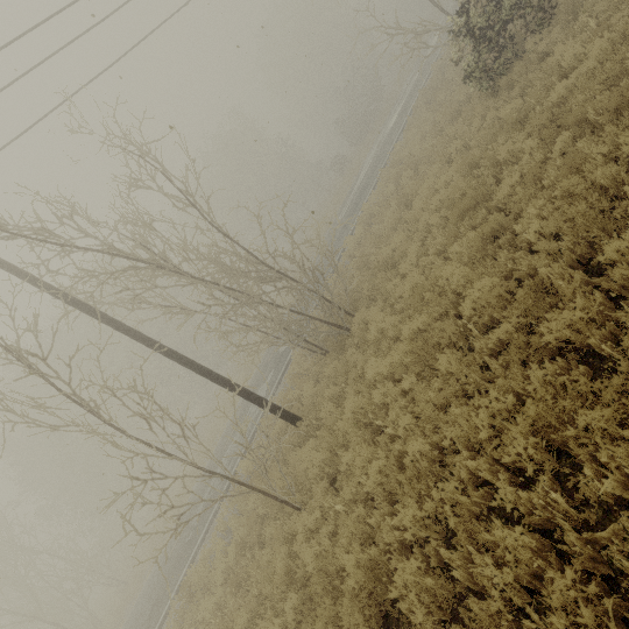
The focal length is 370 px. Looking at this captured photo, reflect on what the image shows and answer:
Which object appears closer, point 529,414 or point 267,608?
point 529,414

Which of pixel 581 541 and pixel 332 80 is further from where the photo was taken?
pixel 332 80

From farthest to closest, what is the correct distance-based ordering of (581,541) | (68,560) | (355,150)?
(355,150)
(68,560)
(581,541)

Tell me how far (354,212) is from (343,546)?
18.0m

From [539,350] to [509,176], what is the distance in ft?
15.3

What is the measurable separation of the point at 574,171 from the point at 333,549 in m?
7.11

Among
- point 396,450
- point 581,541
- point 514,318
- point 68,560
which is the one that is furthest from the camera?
point 68,560

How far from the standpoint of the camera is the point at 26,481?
30.6 meters

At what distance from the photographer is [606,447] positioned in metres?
3.67

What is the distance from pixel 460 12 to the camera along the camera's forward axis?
34.2ft

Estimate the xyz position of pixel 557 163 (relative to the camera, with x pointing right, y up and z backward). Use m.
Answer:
(4.14, 2.59, -6.53)

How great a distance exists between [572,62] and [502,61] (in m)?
3.69

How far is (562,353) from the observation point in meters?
4.91

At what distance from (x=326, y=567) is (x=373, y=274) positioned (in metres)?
8.41

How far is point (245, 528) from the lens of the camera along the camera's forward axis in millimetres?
9959

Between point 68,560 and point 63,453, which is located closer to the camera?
point 68,560

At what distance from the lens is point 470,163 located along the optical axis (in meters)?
9.78

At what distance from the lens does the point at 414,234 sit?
11138mm

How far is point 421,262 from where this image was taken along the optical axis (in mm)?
9248

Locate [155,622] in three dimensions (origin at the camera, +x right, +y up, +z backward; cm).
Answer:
(-576, -1112, -1348)

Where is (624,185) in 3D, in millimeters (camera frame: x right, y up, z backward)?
(4205, 1755, -5241)

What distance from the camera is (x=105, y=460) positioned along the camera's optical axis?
33021mm

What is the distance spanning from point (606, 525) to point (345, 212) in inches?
871
